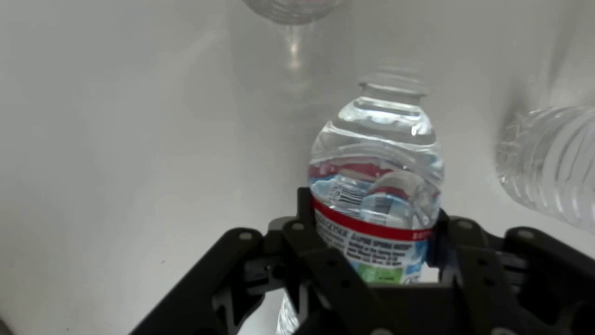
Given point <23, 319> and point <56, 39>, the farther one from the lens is point <23, 319>.
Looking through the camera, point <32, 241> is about 18.6 cm away.
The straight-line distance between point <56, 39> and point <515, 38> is 24.3 cm.
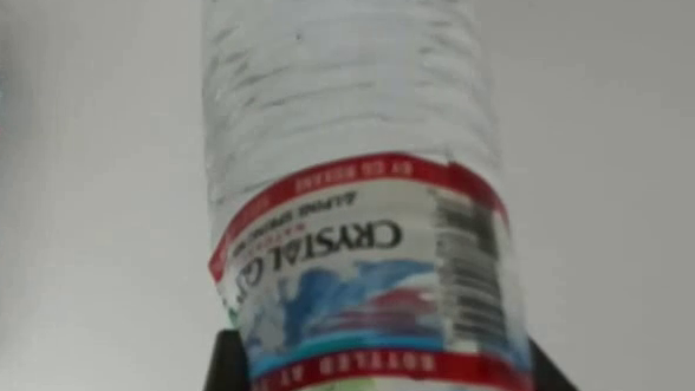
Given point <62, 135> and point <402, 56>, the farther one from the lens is point <62, 135>.
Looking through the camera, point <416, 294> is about 14.6 cm away.
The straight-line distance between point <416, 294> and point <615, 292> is 18.7 cm.
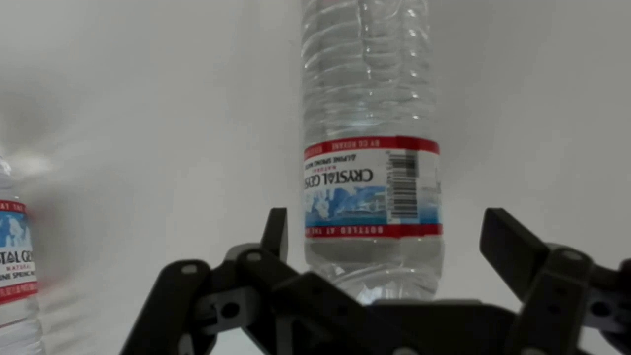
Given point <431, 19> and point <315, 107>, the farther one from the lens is point <431, 19>.
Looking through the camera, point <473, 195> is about 21.2 cm away.
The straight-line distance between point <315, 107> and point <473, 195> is 11.3 cm.
